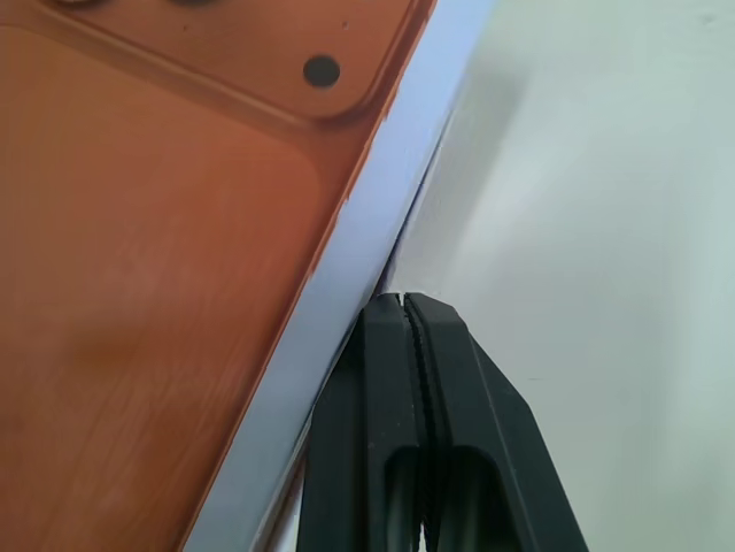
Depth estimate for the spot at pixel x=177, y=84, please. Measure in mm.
roughly 92 mm

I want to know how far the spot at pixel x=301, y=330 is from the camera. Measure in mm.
roughly 79 mm

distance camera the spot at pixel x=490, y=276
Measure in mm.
roughly 143 mm

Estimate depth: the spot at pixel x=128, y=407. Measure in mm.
roughly 83 mm

